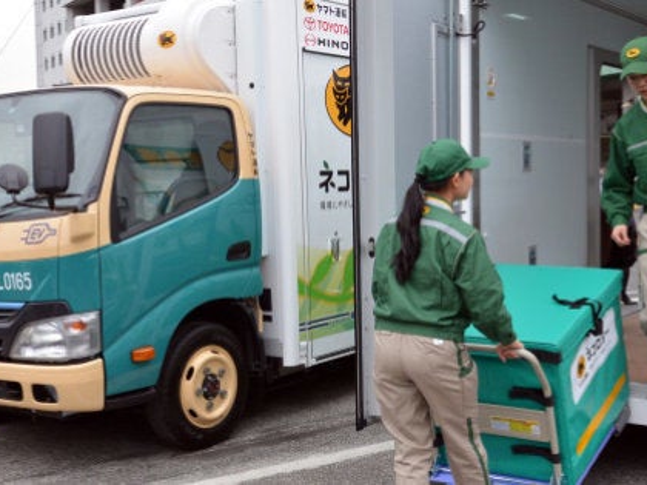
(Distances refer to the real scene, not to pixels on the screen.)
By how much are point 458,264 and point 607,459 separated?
2150 mm

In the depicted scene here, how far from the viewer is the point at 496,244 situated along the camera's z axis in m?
5.38

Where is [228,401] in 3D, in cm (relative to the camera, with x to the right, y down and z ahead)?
(-57, 96, 531)

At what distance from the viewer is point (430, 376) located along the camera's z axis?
3.14 m

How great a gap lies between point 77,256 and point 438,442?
2.05 m

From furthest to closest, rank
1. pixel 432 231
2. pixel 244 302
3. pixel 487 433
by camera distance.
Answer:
pixel 244 302 > pixel 487 433 > pixel 432 231

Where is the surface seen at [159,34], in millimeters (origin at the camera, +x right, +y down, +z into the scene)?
(-1005, -1275, 5396)

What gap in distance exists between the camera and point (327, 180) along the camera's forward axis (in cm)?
570

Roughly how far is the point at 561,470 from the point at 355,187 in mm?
1546

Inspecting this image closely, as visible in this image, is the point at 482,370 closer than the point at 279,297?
Yes

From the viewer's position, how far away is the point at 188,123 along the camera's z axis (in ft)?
16.9

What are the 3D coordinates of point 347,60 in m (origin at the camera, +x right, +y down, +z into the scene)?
(0.16, -1.23, 5.94)

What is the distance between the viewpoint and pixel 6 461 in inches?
201

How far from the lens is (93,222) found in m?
4.52

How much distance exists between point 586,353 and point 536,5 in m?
2.90

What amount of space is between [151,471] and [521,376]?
2277mm

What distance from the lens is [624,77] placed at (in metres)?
3.95

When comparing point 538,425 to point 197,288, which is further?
point 197,288

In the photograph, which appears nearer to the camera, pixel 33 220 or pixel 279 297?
pixel 33 220

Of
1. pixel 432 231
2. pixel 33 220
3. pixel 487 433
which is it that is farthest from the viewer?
pixel 33 220

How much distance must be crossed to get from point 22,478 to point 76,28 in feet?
10.0

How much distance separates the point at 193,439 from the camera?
5081mm

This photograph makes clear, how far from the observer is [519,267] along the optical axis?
172 inches
